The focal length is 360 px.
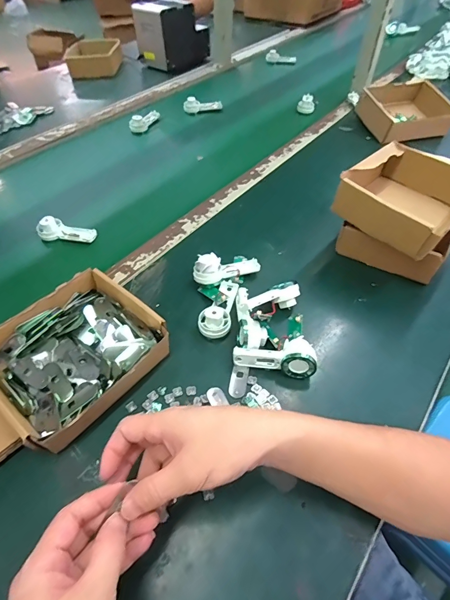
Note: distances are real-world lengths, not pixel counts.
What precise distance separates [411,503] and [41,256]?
57.0 cm

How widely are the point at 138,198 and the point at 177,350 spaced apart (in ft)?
1.429

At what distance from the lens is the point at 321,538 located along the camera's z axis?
0.313 m

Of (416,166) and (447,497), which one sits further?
(416,166)

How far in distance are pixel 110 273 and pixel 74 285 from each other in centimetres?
8.3

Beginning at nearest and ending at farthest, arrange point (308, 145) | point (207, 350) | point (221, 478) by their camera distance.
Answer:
point (221, 478) < point (207, 350) < point (308, 145)

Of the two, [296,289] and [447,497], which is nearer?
[447,497]

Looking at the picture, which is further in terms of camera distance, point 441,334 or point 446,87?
point 446,87

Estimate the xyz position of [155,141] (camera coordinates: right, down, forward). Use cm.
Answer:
(-16.0, -36.6, 81.9)

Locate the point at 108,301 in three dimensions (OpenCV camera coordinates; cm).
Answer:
(-14.8, 0.2, 45.1)

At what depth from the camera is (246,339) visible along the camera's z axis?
1.355 feet

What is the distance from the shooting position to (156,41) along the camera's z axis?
962mm

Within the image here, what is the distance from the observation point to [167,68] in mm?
1009

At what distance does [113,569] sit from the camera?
235mm

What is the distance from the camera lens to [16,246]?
1.790 ft

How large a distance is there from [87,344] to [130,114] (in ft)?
2.161

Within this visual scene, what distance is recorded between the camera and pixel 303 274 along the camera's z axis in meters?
0.513

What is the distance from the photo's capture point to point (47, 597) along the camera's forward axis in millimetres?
211

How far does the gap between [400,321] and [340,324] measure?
84 mm

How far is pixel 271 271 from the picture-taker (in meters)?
0.520

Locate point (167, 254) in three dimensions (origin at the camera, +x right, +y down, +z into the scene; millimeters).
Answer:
(-88, -69, 539)

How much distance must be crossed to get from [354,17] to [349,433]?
1.628m

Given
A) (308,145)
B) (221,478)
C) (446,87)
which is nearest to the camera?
(221,478)
